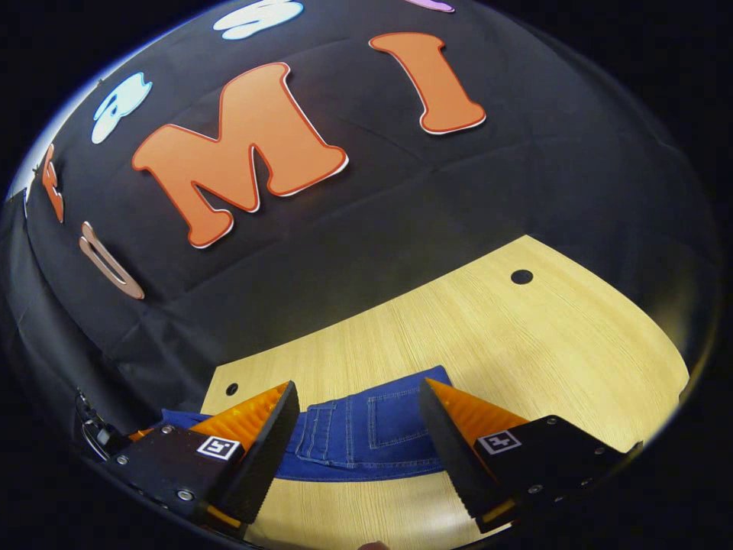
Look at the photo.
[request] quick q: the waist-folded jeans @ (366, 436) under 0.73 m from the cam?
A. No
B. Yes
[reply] B.
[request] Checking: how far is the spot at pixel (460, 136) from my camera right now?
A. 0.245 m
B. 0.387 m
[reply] B.
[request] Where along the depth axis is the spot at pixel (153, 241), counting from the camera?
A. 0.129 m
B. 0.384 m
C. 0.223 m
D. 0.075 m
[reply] B.
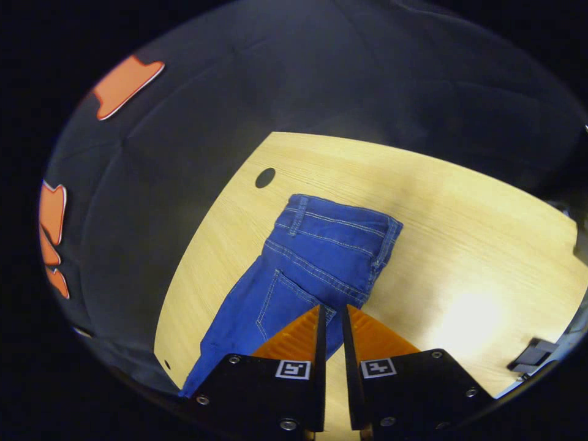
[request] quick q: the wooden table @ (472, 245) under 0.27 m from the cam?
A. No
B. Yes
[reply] B.
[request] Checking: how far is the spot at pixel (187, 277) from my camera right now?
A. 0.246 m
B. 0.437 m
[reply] B.
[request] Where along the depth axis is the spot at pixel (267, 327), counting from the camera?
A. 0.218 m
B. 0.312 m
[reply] A.
